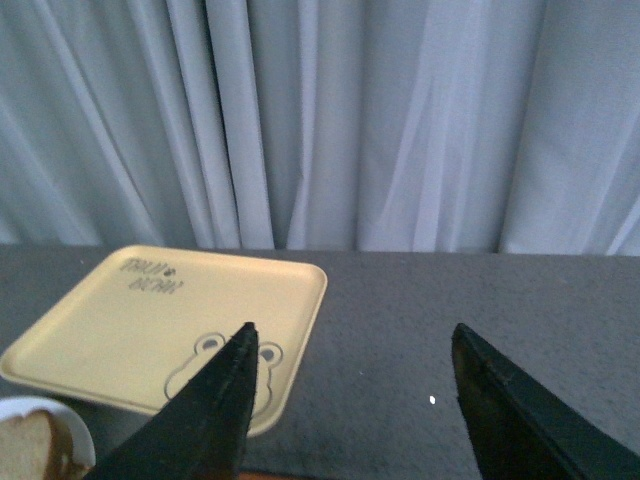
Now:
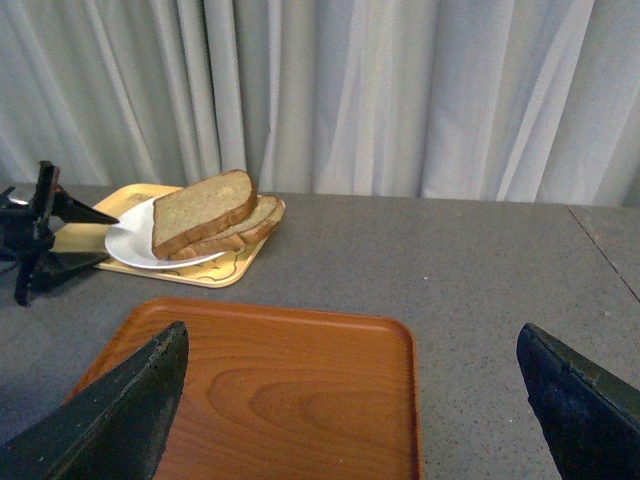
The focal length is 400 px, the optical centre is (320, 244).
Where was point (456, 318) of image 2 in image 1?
out of view
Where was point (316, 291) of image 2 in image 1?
[394, 435]
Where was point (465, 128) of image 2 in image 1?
[577, 168]
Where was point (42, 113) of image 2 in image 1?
[7, 163]
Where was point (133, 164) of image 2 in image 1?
[126, 221]
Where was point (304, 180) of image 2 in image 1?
[346, 234]
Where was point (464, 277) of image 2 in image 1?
[607, 399]
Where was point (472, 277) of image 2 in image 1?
[619, 399]
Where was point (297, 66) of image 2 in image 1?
[339, 92]
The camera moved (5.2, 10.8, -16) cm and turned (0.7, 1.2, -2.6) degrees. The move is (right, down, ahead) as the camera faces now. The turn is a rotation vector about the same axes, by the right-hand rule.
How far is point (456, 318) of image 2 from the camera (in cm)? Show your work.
Same point in image 1: out of view, so can't triangulate
Depth by eye: about 44.5 cm
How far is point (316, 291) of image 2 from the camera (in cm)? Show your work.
Same point in image 1: (394, 435)
Lens distortion: small
Without the rotation = (394, 435) rotated by (-0.7, -1.2, 2.6) degrees = (377, 443)
Disparity in y = 443 - 291 = 152 px
Pixels from centre = 443 - 244 = 199 px
Depth = (focal length * move down - pixels from centre * move ahead) / disparity = (400 * 10.8 - 199 * (-16)) / 152 = (4320 - (-3184)) / 152 = 7504 / 152 = 49.4 cm
